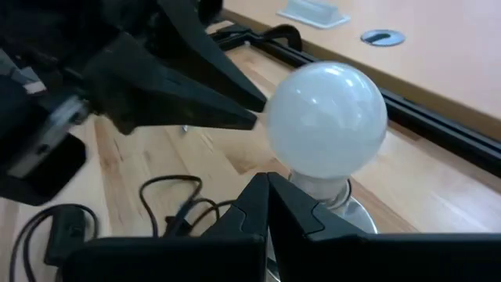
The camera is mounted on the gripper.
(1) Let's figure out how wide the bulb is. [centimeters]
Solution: A grasp on the bulb requires a jaw opening of about 5.4 cm.
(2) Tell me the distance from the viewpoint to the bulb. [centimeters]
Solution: The bulb appears at a camera distance of 10.9 cm.
